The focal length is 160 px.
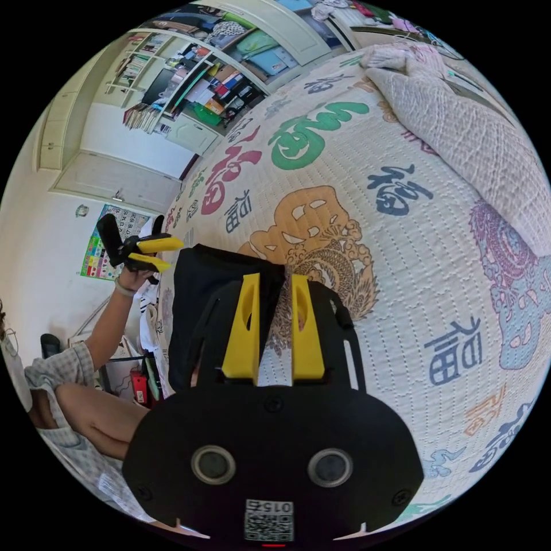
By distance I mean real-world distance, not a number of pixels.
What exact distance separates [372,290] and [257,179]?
238mm

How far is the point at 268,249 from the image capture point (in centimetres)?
20.5

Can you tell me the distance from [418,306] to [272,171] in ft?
0.84

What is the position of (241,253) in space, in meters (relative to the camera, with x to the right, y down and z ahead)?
(-0.051, -0.041, 0.238)

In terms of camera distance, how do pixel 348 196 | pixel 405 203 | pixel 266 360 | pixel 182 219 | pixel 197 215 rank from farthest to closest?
pixel 182 219 → pixel 197 215 → pixel 266 360 → pixel 348 196 → pixel 405 203

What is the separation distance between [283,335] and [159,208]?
273.9cm

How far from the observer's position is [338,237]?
15.0 centimetres

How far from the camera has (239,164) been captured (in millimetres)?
284

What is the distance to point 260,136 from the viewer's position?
0.26 m

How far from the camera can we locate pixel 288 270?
182mm

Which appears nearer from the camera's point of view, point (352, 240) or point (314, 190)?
point (352, 240)

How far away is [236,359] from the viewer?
6.4 cm

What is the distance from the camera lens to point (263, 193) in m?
0.23

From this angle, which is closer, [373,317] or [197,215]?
[373,317]

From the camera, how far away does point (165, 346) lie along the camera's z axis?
483mm

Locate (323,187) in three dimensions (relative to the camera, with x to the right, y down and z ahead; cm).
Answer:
(5.7, -10.9, 16.6)

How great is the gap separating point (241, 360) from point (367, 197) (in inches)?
6.84

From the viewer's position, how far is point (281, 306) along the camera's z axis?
0.18 metres

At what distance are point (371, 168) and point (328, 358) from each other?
18.7 centimetres

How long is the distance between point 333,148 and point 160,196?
2864mm

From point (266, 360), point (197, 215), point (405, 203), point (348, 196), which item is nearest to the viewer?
point (405, 203)

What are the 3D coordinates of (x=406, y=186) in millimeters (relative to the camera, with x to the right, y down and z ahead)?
(126, -91, 108)

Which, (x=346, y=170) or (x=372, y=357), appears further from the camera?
(x=346, y=170)
